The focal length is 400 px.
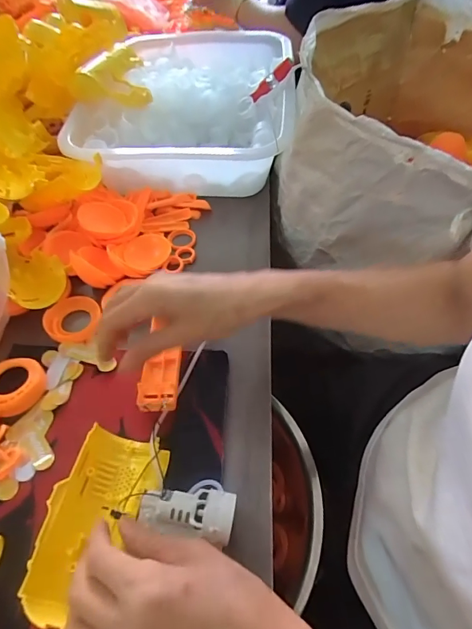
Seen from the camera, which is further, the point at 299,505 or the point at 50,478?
the point at 299,505

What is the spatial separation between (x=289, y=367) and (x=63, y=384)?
0.250 m

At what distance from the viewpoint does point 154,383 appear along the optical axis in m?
0.353

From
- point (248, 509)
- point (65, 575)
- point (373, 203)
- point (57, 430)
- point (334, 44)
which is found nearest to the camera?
point (65, 575)

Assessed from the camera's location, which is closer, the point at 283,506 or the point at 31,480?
the point at 31,480

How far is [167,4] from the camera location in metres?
1.032

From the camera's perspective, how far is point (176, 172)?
1.609 ft

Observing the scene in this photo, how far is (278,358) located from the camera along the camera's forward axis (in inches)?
18.76

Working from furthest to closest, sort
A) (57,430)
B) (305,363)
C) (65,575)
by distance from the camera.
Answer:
(305,363), (57,430), (65,575)

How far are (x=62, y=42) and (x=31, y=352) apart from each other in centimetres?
55.4

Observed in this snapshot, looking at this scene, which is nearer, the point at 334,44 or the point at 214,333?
the point at 214,333

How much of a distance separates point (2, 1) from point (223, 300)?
914 millimetres

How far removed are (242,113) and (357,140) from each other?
26.1 cm

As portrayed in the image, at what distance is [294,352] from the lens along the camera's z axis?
0.475m

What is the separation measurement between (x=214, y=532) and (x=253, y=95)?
22.37 inches

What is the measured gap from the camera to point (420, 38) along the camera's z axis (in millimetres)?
606

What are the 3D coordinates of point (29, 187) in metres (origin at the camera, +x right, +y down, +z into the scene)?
(-0.236, -0.145, 0.454)

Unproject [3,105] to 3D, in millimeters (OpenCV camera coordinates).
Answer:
(-315, -284, 538)

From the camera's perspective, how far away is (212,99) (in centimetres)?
58.0

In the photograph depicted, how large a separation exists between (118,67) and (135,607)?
0.637 m

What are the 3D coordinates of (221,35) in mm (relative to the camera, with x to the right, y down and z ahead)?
(-25, -487, 693)

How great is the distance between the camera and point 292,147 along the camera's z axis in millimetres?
449

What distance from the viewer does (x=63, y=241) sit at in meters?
0.467
